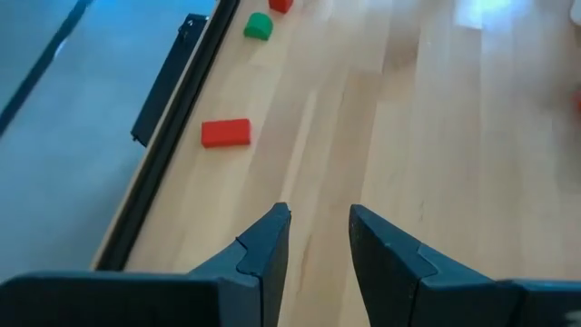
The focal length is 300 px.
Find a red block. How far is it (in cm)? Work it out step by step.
Location: (224, 133)
Edge pixels: (202, 135), (250, 131)
Size in pixels = sqrt((250 - 202)^2 + (135 - 131)^2) = 48 px
Actual size: about 6.0 cm
Distance = focal length * actual size / size in pixels = 300 * 6.0 / 48 = 37.5 cm
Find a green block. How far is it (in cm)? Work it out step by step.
Location: (259, 25)
Edge pixels: (247, 23), (272, 28)
Size in pixels = sqrt((272 - 247)^2 + (28 - 23)^2) = 25 px
Actual size: about 3.7 cm
Distance = focal length * actual size / size in pixels = 300 * 3.7 / 25 = 44.4 cm
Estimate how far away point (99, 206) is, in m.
1.180
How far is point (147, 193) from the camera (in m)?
0.344
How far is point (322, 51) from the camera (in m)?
0.439
